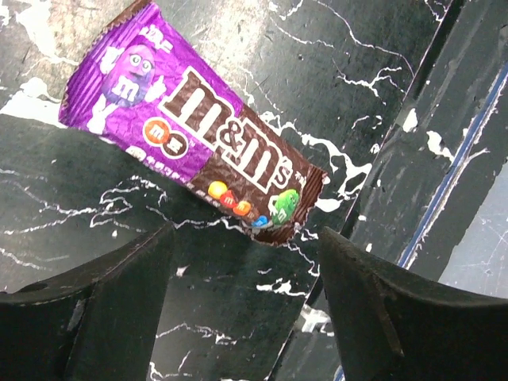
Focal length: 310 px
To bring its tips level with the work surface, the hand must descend 3 cm.
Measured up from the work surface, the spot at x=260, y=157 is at 2 cm.
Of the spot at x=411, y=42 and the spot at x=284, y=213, the spot at x=411, y=42 is lower.
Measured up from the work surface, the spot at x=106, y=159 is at 0 cm.
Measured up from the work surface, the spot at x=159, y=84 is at 2 cm.
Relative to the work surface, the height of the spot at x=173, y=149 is 2 cm.
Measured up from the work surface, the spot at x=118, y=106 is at 2 cm.
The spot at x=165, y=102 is 2 cm above the work surface.
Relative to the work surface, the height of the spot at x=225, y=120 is 2 cm.
